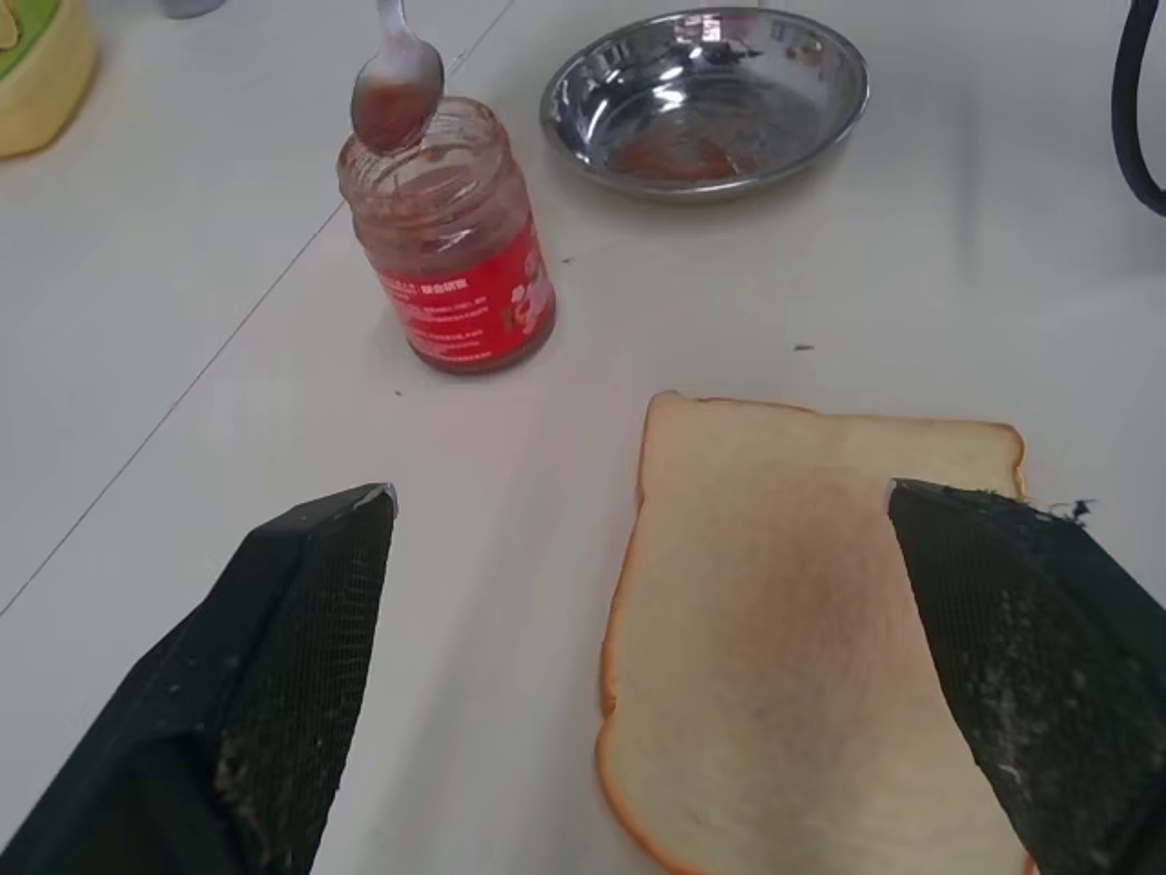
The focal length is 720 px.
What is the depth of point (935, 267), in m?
0.25
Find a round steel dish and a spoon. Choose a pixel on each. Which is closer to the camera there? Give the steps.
Round steel dish: at (702, 104), depth ≈ 33.3 cm
Spoon: at (398, 86), depth ≈ 20.3 cm
Comparison: 20.3 < 33.3
Closer to the camera: spoon
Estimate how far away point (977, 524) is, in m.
0.08
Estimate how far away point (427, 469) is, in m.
0.24
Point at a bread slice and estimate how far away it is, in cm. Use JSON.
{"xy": [778, 737], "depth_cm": 16.4}
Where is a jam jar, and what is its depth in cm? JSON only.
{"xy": [443, 219], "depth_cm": 20.9}
